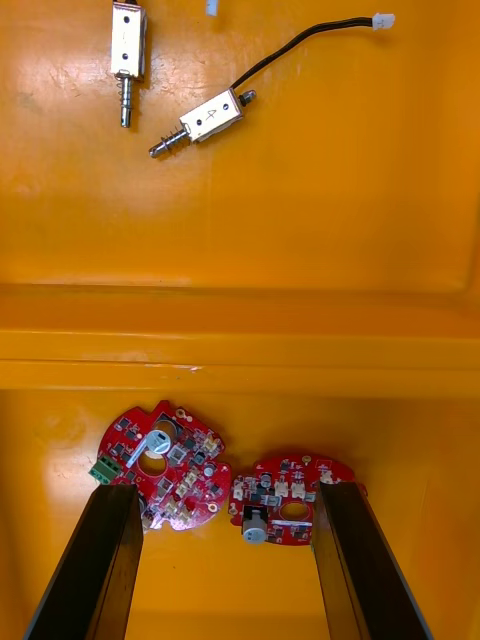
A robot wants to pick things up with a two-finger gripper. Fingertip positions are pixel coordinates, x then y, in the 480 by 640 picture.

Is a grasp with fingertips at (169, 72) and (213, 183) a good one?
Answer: Yes

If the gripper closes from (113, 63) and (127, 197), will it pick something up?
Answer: No

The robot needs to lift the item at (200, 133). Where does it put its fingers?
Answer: [[178, 97], [211, 162]]

